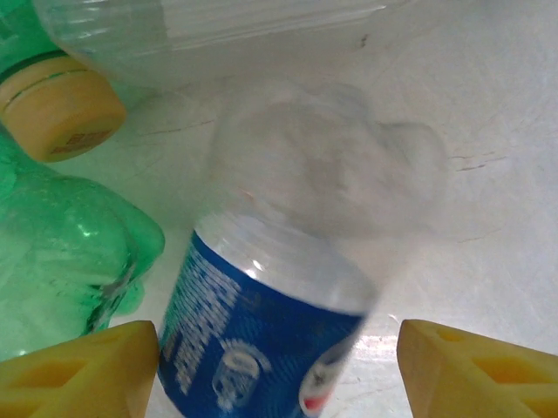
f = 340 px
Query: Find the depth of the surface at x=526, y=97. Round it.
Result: approx. 12 cm
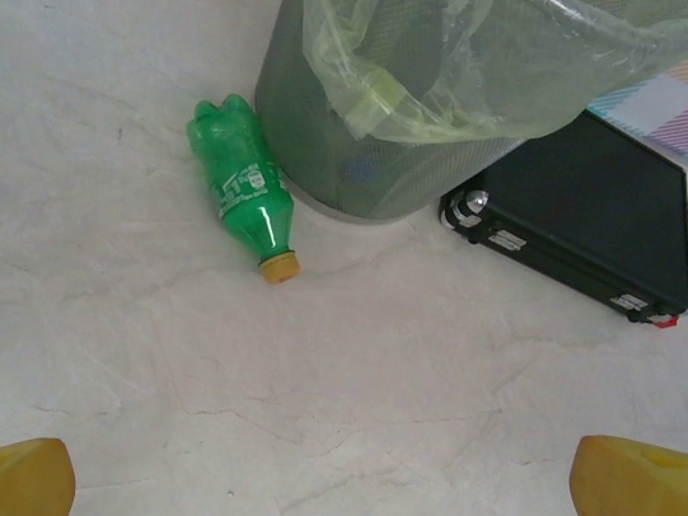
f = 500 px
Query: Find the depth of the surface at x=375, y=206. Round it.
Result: approx. 45 cm
